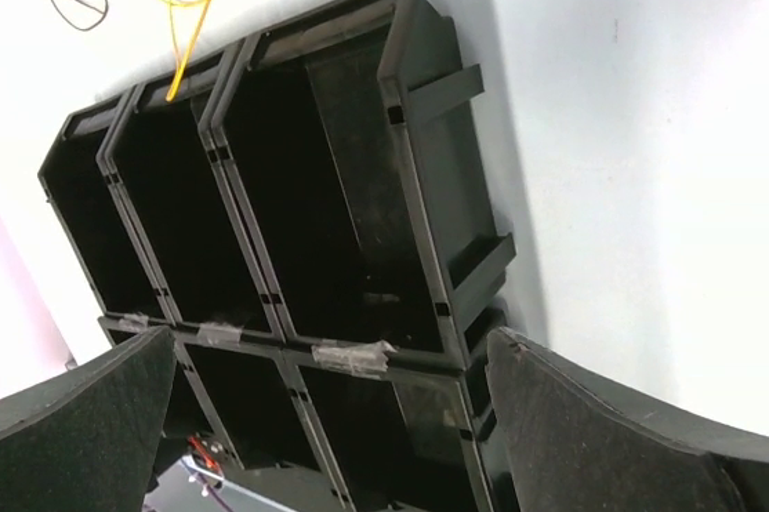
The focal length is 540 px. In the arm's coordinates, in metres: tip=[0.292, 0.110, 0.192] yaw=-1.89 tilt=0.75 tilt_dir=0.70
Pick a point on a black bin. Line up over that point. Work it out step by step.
Black bin: at (341, 122)
Going straight down, the gripper lands at: (549, 165)
Gap right in the picture ≈ -0.125 m
Gap up in the picture ≈ 0.004 m
Picture right, in the arm's axes = (cos(yaw), sin(yaw)) = (cos(-1.89), sin(-1.89)) = (-0.314, -0.949)
Picture up, in the arm's axes = (-sin(yaw), cos(yaw)) = (0.949, -0.314)
Move = gap right · picture right + gap up · picture up = -0.125 · (-0.314, -0.949) + 0.004 · (0.949, -0.314) = (0.043, 0.117) m
Goal = tip + move = (0.292, 0.110) + (0.043, 0.117) = (0.335, 0.227) m
Distance to move = √(0.043² + 0.117²) = 0.125 m
Lined up to begin with (within 0.02 m)? 0.125 ≥ 0.02, so no
